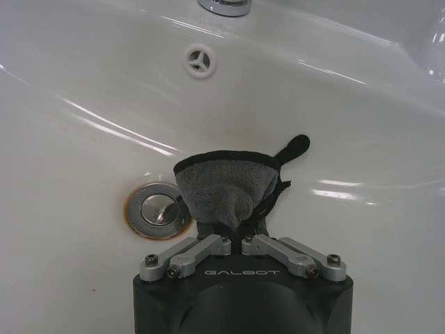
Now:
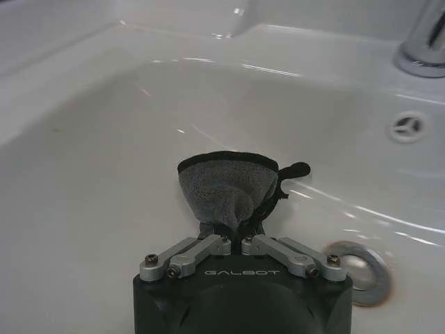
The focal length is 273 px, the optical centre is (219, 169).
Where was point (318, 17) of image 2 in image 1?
out of view
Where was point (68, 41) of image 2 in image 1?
out of view
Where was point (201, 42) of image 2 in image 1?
out of view
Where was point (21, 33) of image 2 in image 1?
out of view
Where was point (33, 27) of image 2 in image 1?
out of view
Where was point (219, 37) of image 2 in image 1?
out of view
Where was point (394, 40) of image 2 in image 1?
out of view
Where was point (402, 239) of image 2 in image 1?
hidden
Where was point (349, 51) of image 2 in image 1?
out of view
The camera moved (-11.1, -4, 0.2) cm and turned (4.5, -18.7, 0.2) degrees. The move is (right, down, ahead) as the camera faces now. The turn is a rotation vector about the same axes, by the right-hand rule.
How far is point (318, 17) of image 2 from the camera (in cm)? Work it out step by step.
In image 1: out of view, so can't triangulate
Depth ~ 29.7 cm
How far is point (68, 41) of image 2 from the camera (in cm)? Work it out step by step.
In image 1: out of view, so can't triangulate
Depth ~ 31.5 cm
